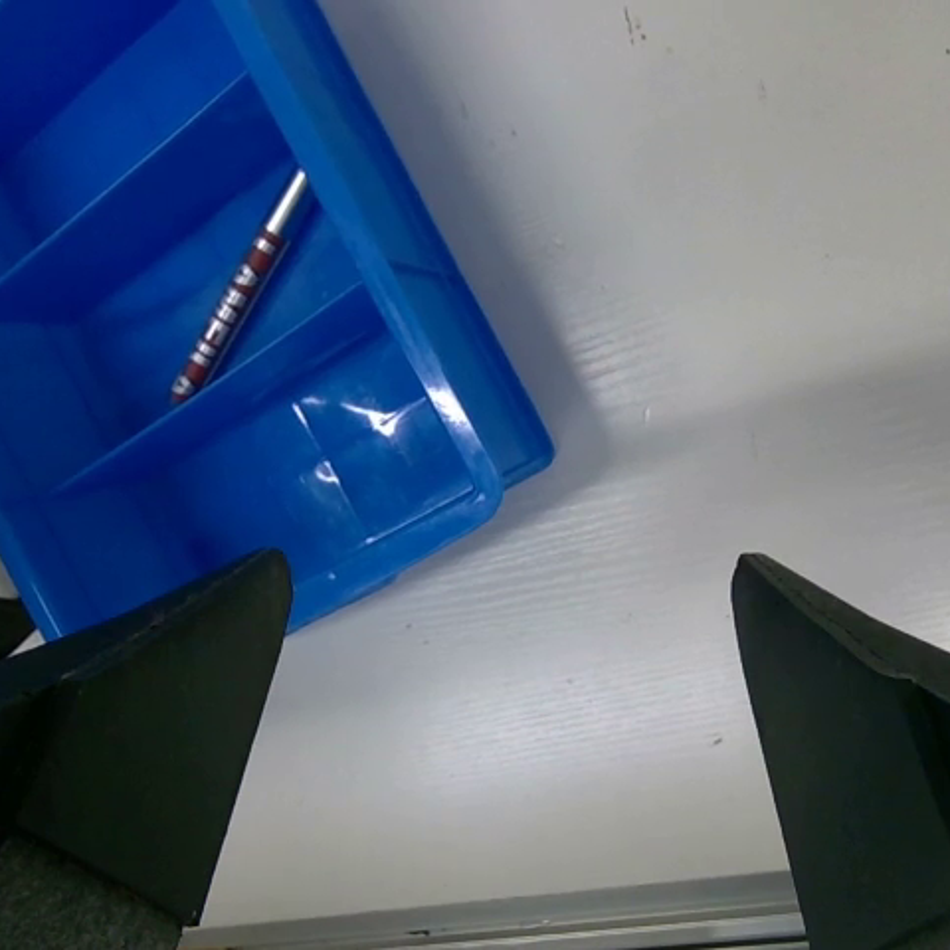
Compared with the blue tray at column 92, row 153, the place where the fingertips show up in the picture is lower.
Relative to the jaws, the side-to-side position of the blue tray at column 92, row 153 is 19.9 centimeters to the left.
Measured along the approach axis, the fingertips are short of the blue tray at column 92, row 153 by 25.3 centimeters.
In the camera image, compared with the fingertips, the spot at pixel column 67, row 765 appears lower.
